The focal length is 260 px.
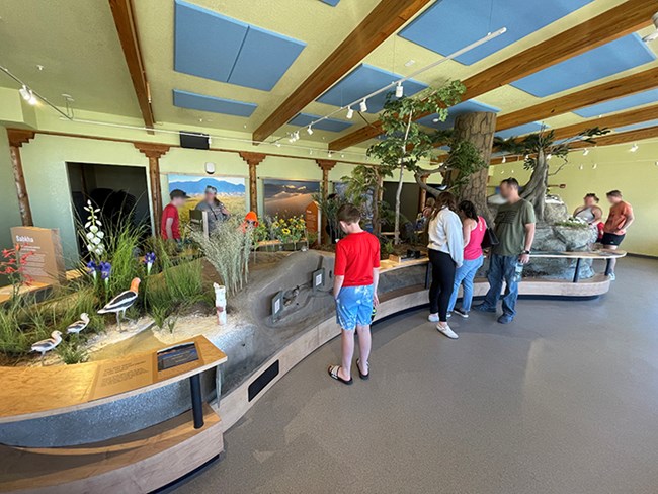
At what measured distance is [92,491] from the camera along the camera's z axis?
113cm

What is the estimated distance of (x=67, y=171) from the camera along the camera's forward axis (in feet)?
16.2

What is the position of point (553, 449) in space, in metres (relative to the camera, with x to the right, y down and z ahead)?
(1.40, 1.27, 1.61)

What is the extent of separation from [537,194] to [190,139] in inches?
293

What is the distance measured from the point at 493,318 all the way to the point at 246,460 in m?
3.30

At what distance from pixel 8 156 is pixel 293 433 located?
648cm

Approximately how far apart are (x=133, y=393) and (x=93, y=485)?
1.70 ft

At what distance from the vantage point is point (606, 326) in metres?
3.27

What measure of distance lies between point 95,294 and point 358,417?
6.70ft

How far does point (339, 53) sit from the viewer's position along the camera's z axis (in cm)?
292

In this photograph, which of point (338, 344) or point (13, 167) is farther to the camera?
point (13, 167)

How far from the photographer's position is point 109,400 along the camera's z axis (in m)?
1.01

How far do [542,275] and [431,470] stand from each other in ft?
14.4

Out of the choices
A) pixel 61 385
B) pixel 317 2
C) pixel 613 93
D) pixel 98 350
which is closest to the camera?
pixel 61 385

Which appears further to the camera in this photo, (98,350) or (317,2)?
(317,2)

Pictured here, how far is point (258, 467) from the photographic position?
1477 millimetres

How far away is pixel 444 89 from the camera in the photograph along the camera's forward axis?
11.3 ft

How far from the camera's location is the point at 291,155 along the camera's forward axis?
290 inches

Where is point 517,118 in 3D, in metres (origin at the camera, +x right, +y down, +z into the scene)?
(3.67, -2.49, 5.00)

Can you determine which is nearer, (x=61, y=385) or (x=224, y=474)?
(x=61, y=385)

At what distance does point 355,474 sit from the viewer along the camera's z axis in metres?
1.45

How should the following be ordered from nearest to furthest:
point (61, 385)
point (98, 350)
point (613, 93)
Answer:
point (61, 385), point (98, 350), point (613, 93)

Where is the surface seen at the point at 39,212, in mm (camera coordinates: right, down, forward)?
(-5440, -657, 4836)
